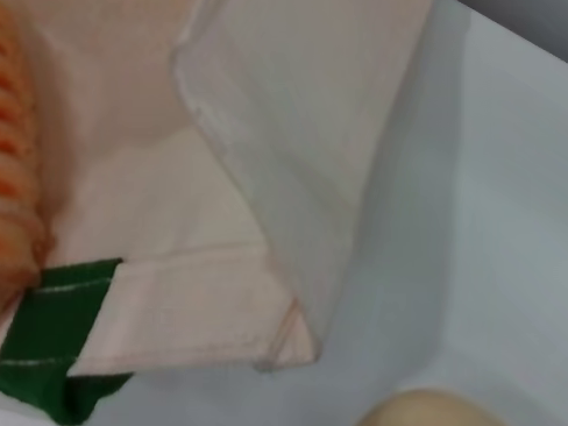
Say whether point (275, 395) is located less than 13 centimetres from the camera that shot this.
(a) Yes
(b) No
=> (b) No
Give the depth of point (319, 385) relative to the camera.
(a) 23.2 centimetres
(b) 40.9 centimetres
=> (a) 23.2 centimetres
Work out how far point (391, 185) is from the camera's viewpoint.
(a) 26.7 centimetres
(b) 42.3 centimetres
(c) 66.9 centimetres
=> (a) 26.7 centimetres
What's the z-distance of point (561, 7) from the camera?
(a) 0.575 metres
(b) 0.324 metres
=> (b) 0.324 metres
